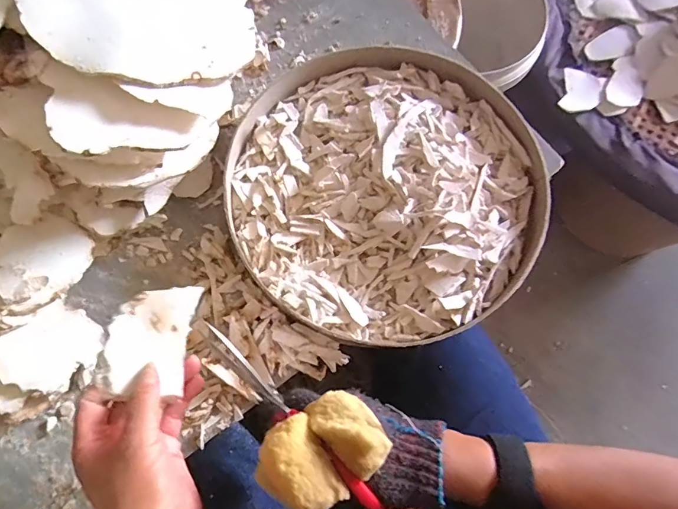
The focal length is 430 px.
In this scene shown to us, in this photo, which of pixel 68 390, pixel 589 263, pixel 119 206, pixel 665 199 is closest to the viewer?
pixel 68 390

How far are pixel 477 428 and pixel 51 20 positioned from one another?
20.53 inches

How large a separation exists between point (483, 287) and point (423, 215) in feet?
0.275

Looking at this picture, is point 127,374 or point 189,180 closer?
point 127,374

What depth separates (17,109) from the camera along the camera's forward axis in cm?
33.4

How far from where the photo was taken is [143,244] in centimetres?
42.4

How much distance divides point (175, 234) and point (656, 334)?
1023 mm

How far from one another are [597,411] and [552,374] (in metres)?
0.110

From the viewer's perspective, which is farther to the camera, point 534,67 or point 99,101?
point 534,67

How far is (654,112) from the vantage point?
725 millimetres

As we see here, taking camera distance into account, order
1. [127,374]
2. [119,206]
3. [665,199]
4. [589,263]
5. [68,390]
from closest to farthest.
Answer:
[127,374], [68,390], [119,206], [665,199], [589,263]

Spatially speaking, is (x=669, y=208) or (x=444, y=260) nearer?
(x=444, y=260)

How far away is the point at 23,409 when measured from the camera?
1.168 feet

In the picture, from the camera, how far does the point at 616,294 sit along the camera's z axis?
96.2cm

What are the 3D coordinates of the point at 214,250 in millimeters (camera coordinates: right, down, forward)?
(-122, -4, 413)

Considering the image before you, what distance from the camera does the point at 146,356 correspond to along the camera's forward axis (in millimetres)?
311

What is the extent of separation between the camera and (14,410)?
1.159ft

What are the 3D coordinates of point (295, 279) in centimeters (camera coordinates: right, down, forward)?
(-4.1, 2.3, 39.4)

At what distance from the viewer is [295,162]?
1.408 ft

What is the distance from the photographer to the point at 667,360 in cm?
94.5

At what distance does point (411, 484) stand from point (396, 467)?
1.3 centimetres

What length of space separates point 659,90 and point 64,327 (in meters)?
0.906

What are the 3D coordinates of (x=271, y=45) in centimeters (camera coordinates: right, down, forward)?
(-8.0, -24.3, 49.1)
